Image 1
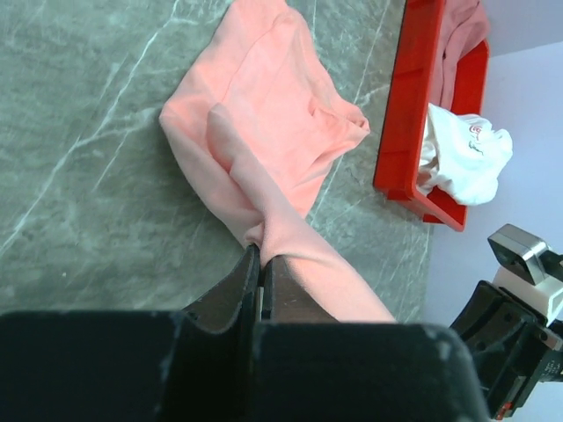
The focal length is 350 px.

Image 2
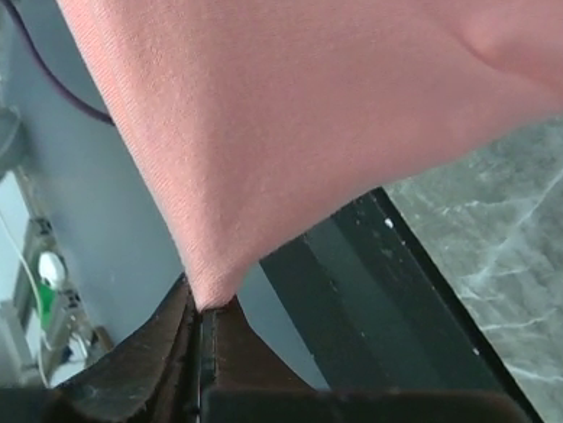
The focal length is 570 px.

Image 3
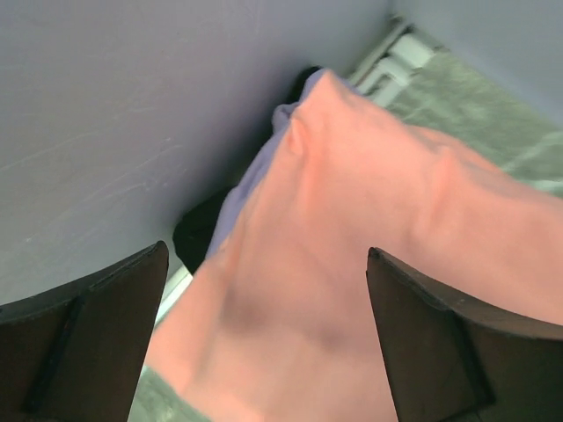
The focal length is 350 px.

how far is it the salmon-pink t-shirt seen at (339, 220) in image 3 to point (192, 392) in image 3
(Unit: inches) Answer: 5.9
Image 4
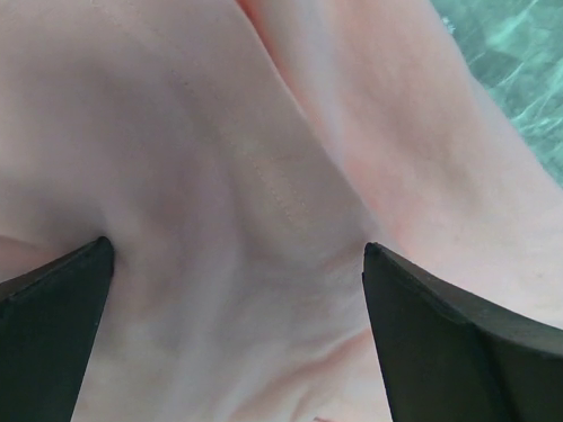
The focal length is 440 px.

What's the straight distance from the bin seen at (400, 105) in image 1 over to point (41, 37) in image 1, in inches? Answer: 20.0
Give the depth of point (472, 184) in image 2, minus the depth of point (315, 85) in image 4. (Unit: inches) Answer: 5.3
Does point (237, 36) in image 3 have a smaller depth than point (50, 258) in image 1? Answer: yes
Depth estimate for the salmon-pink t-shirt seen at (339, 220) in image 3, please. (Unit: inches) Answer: 9.1
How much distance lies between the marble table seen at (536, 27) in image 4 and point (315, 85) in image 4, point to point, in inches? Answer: 3.9
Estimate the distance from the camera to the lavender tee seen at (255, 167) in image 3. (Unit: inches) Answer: 9.0
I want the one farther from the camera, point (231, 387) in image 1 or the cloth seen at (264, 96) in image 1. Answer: cloth seen at (264, 96) in image 1
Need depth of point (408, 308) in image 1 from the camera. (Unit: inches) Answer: 28.9
